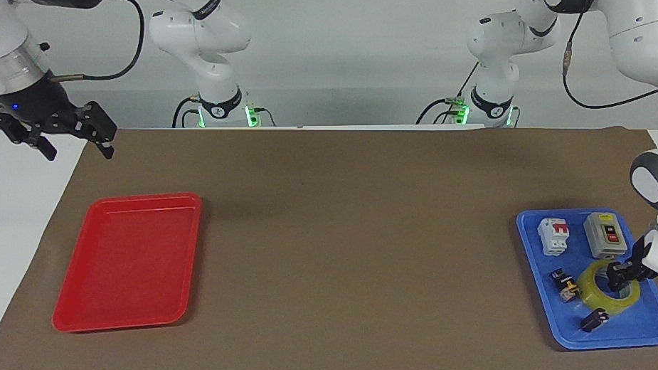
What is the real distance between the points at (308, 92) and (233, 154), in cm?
82.4
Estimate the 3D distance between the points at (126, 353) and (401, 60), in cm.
144.2
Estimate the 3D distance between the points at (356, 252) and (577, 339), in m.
0.496
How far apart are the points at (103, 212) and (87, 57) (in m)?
1.008
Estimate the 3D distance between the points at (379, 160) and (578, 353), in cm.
65.1
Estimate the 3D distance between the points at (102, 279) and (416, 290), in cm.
68.8
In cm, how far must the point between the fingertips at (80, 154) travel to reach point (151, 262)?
34.3
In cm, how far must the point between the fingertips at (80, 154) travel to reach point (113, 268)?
35.7
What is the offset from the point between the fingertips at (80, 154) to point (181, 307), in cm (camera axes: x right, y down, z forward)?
8.4, 28.9, 19.3
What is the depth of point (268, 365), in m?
0.858
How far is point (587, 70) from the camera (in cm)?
186.2
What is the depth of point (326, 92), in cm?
191.5
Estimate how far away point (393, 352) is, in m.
0.877
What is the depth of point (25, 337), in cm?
87.7
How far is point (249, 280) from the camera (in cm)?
96.4
